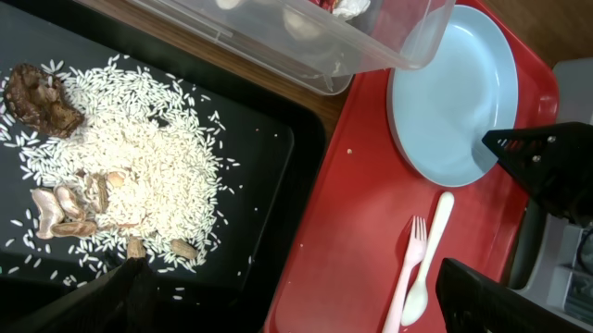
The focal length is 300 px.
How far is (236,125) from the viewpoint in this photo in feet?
0.79

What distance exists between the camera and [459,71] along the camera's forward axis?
0.33 meters

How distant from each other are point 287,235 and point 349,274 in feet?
0.34

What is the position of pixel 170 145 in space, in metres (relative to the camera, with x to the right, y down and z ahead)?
(-0.093, -0.016, 0.220)

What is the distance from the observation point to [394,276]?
1.064 feet

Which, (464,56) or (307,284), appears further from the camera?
(464,56)

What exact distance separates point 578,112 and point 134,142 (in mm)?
499

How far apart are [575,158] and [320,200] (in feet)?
0.72

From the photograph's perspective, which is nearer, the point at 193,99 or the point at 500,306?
the point at 500,306

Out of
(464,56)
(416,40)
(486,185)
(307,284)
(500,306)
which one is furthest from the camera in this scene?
(486,185)

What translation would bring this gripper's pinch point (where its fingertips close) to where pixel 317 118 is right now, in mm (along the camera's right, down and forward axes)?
(16, -70, 128)

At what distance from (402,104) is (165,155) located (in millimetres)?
227

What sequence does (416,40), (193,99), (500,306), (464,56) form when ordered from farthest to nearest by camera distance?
(464,56)
(193,99)
(416,40)
(500,306)

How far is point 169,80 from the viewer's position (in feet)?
0.71

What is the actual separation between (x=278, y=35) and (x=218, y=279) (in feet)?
0.65

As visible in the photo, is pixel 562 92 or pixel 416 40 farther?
pixel 562 92

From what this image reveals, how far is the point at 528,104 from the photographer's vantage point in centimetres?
38.8

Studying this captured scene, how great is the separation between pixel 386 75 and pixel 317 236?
17.0 centimetres

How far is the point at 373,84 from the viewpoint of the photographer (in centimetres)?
29.0

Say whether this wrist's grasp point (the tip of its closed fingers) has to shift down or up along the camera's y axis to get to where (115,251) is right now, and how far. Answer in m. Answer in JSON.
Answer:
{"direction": "down", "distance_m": 0.026}

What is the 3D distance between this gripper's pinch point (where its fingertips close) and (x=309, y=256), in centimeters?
19.2

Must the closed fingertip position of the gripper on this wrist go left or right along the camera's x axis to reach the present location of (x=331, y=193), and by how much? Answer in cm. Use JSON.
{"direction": "right", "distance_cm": 3.3}

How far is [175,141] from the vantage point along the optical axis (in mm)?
222

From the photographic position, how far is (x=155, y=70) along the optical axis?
0.21 metres

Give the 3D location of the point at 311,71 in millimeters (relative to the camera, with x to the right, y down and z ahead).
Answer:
(12, -83, 260)

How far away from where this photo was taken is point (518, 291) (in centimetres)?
37.9

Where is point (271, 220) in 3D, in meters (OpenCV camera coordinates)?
(-0.022, 0.045, 0.255)
